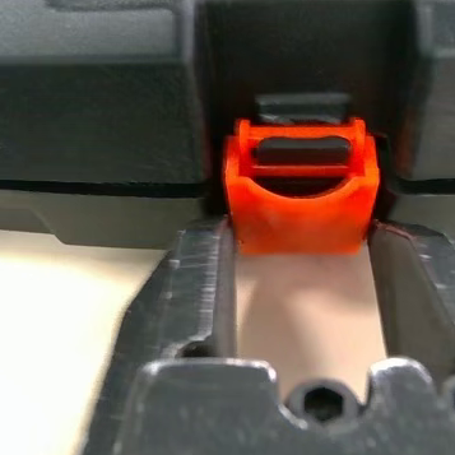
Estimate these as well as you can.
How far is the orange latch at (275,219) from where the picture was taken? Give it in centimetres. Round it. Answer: The depth of the orange latch at (275,219) is 9 cm.
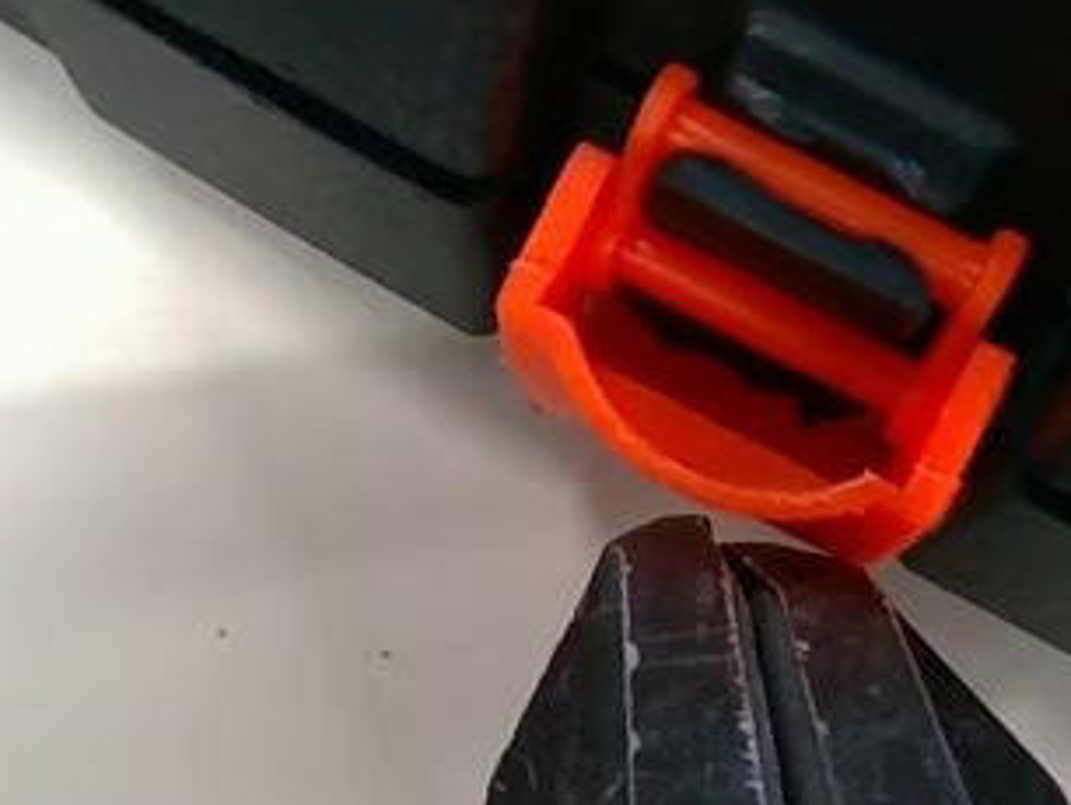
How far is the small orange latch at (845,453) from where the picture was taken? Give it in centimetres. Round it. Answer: The depth of the small orange latch at (845,453) is 8 cm.
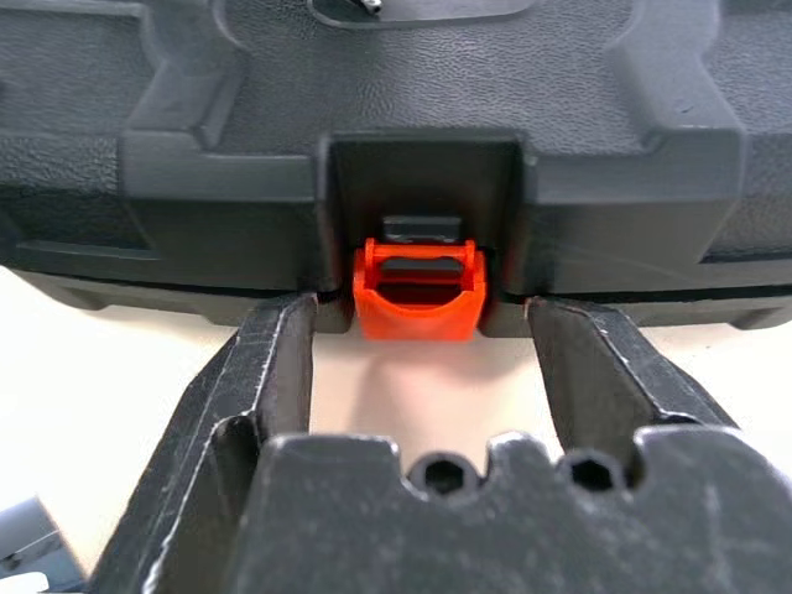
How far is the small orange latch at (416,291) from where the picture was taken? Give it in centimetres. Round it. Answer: The depth of the small orange latch at (416,291) is 10 cm.
